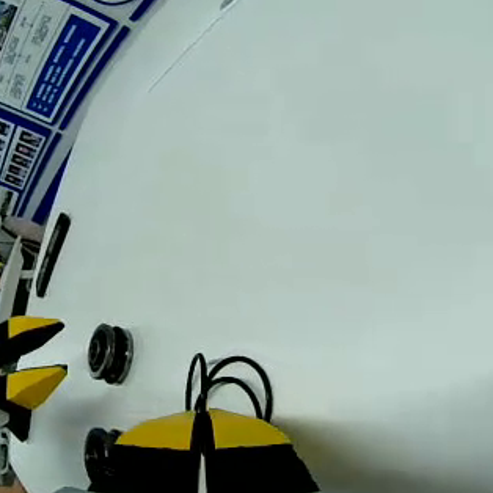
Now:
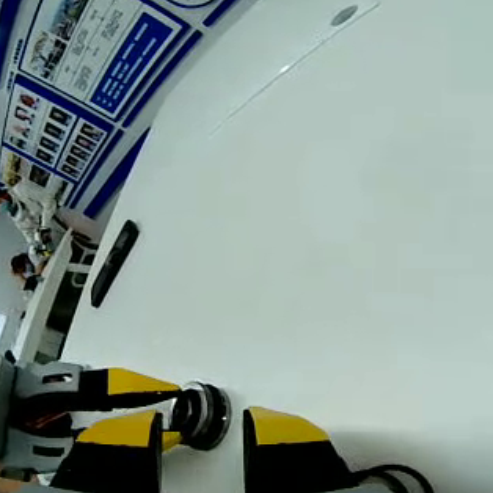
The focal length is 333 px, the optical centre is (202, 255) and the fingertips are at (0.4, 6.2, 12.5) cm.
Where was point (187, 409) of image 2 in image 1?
[96, 348]
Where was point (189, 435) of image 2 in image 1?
[98, 371]
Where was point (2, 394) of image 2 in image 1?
out of view
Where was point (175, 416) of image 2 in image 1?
[89, 356]
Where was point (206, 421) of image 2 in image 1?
[110, 355]
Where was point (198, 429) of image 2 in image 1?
[104, 364]
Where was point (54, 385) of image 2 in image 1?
out of view
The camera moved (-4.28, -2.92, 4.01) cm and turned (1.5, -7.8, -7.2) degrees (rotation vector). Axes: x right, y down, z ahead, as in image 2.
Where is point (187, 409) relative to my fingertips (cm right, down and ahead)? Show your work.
In image 1: (96, 348)
Lens distortion: too large to triangulate
Estimated depth ≈ 18.7 cm
Right of the camera ≈ -0.9 cm
Down from the camera ≈ 9.3 cm
From the fingertips = (right, down, depth) - fingertips = (-0.9, 9.3, 18.7) - (0.4, 6.2, 12.5) = (-1.3, 3.1, 6.2) cm
Would closing now pinch that exact spot? no
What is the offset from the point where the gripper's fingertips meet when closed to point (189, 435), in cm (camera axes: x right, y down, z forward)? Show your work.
In image 1: (98, 371)
Lens distortion: too large to triangulate
Estimated depth ≈ 17.6 cm
Right of the camera ≈ -0.8 cm
Down from the camera ≈ 10.6 cm
From the fingertips = (right, down, depth) - fingertips = (-0.8, 10.6, 17.6) - (0.4, 6.2, 12.5) = (-1.2, 4.4, 5.1) cm
Would closing now pinch that exact spot? no
